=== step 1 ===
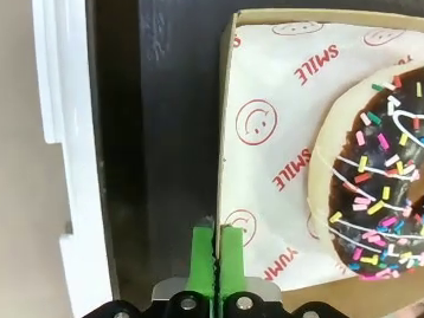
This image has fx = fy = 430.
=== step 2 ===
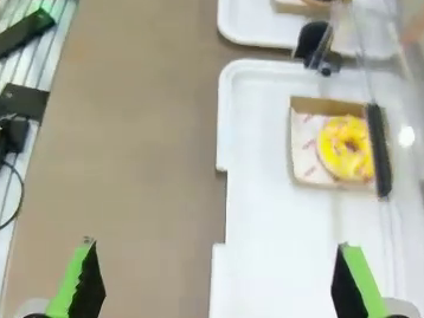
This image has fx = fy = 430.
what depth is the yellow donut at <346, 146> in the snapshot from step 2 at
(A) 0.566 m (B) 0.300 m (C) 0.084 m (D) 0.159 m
(A)
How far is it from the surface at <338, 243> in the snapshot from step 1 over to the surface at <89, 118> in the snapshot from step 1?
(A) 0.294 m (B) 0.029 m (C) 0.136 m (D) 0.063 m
(A)
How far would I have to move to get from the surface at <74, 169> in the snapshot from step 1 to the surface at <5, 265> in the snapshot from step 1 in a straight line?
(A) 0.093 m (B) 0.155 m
(B)
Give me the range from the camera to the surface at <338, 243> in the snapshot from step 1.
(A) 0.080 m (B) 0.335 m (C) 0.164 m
(C)
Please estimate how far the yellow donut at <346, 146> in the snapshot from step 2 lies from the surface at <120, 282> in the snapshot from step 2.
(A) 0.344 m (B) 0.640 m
(A)
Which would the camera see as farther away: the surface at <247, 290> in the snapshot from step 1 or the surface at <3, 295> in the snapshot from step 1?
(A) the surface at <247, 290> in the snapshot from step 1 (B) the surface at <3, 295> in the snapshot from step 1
(B)
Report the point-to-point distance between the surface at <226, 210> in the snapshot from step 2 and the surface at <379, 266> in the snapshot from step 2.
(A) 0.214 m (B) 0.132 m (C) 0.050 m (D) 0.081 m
(A)
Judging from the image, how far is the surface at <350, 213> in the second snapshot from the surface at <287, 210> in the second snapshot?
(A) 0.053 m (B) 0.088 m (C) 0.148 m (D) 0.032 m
(B)
